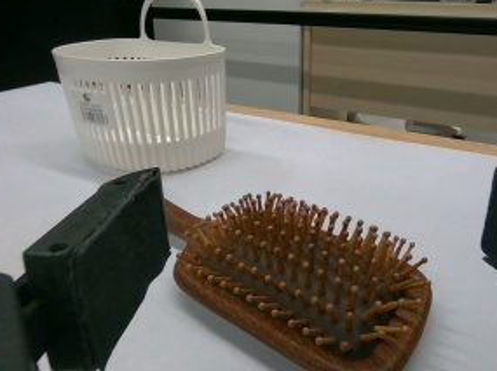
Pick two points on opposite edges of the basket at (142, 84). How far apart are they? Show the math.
True span: about 14.0 cm
Edges: (68, 107), (224, 61)
Apparent span = sqrt((224 - 68)^2 + (107 - 61)^2) = 163 px
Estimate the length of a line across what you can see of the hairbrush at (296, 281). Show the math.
True span: about 12.4 cm
Edges: (187, 244), (423, 325)
Apparent span = sqrt((423 - 187)^2 + (325 - 244)^2) = 250 px
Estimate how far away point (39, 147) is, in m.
0.392
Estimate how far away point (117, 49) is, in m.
0.402
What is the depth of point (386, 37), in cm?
136.1
